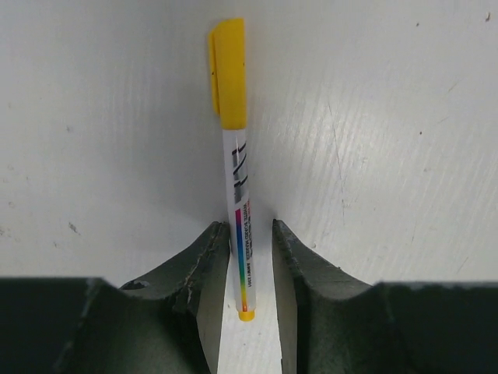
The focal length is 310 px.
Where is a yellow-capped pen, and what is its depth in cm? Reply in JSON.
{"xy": [227, 54], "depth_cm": 12.1}
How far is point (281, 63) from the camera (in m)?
0.128
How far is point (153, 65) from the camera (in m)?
0.126
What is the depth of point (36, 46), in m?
0.122
